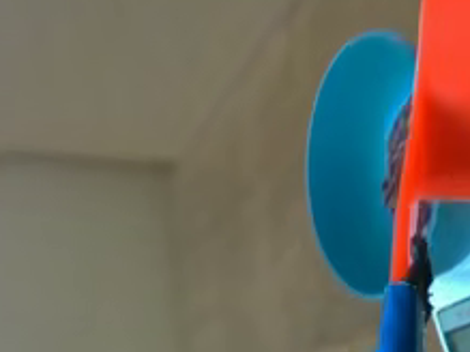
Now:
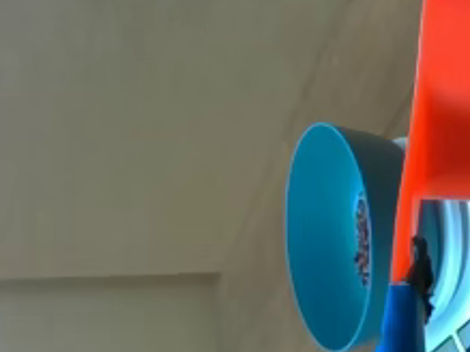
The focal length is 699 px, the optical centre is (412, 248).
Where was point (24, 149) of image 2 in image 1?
out of view
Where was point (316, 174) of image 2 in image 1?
[353, 88]
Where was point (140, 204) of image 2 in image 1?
[105, 79]
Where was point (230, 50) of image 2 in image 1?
out of view
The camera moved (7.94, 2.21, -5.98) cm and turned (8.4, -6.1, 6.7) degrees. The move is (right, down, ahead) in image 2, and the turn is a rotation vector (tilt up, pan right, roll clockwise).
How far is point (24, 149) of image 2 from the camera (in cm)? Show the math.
In image 1: out of view, so can't triangulate
Depth: about 79.5 cm
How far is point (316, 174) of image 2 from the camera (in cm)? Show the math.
In image 1: (353, 88)
Lens distortion: small
Corrected for the turn = (353, 88) rotated by (-8.4, 6.1, -6.7) degrees = (416, 197)
Disparity in x = 416 - 316 = 100 px
Pixels from centre = 416 - 412 = 4 px
Depth = (focal length * move right - pixels from centre * move ahead) / disparity = (699 * 7.94 - 4 * (-5.98)) / 100 = (5550.06 - (-23.92)) / 100 = 5573.98 / 100 = 55.7 cm
